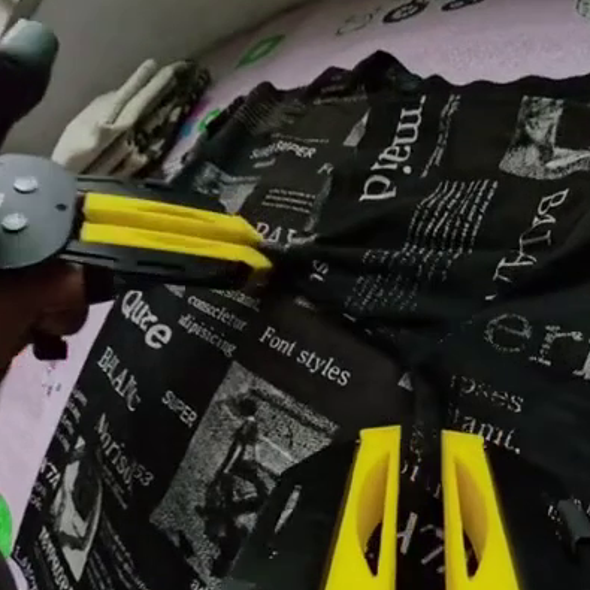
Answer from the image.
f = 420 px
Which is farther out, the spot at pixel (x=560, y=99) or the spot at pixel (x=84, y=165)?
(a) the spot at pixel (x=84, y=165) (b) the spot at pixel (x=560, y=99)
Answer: a
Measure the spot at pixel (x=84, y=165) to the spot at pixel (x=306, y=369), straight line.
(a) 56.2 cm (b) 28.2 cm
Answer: a
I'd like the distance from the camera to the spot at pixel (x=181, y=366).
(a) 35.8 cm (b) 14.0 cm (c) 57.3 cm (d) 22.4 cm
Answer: a
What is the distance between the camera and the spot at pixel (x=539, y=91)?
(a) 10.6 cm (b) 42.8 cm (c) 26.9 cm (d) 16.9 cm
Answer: c
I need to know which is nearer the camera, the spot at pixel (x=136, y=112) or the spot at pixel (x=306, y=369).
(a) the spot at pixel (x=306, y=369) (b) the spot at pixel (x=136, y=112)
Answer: a
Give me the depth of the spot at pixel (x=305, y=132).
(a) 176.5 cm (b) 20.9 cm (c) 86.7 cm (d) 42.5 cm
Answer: d
